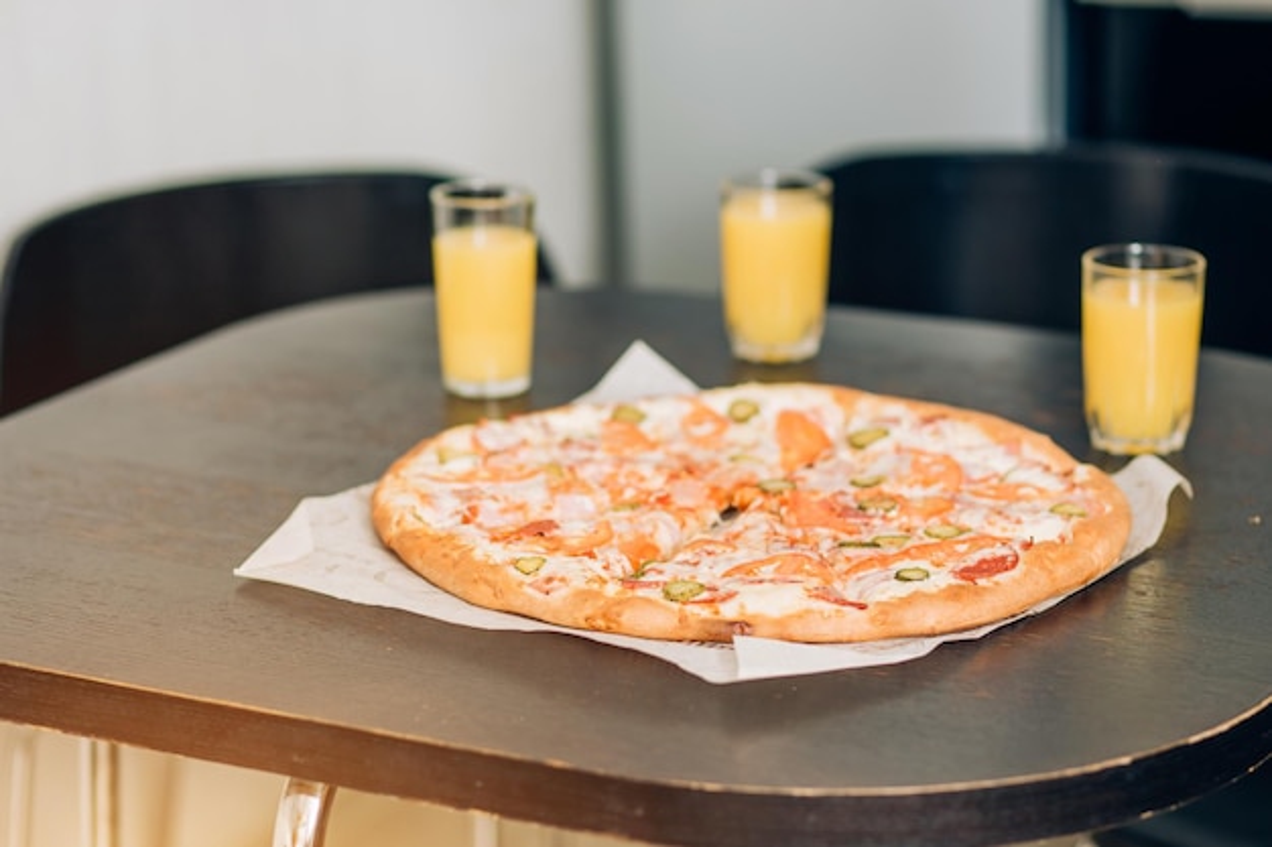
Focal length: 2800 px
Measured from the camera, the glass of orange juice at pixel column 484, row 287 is 155 centimetres away.
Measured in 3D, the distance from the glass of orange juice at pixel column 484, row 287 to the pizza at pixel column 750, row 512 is 31 centimetres.
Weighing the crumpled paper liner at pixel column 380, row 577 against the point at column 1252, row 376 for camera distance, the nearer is the crumpled paper liner at pixel column 380, row 577.
